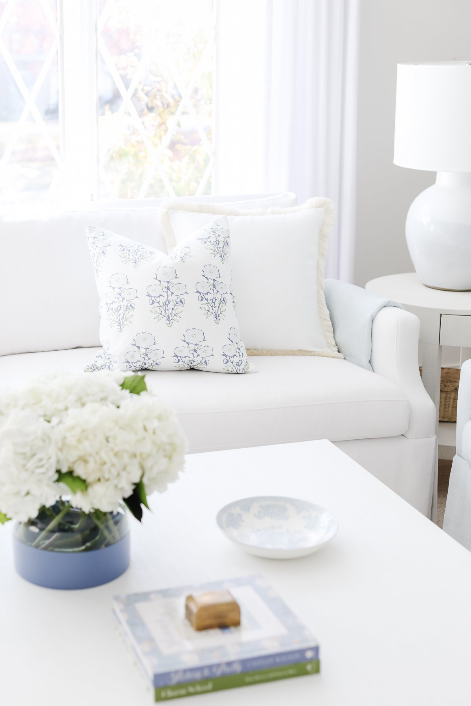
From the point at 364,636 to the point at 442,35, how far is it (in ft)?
9.77

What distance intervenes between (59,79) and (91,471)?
233 centimetres

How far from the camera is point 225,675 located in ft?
2.97

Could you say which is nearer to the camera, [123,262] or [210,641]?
[210,641]

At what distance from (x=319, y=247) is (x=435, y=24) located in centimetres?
153

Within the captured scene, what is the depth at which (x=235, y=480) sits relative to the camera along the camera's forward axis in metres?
1.47

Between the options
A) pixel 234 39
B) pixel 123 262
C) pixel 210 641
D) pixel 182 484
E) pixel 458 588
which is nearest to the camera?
pixel 210 641

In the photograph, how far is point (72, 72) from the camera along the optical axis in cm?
295

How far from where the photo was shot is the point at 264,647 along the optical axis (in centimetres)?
93

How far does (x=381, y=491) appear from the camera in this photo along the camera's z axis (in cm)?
144

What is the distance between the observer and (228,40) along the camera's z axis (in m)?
3.05

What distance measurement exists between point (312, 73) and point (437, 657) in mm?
2542

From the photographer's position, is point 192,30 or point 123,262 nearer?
point 123,262

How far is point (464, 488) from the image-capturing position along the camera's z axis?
191 cm

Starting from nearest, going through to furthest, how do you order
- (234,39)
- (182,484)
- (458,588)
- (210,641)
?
(210,641), (458,588), (182,484), (234,39)

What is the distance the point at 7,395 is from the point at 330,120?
7.90 ft

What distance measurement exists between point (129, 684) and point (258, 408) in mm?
1085

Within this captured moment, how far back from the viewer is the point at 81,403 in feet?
3.41

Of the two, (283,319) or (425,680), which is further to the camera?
(283,319)

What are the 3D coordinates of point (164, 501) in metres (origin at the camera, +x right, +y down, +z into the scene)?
(-0.12, 0.26, 1.39)

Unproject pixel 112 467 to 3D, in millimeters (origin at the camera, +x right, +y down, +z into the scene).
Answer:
(-152, 141, 981)

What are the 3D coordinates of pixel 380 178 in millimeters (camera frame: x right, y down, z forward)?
(628, -755, 3453)

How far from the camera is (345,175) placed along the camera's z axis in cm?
319
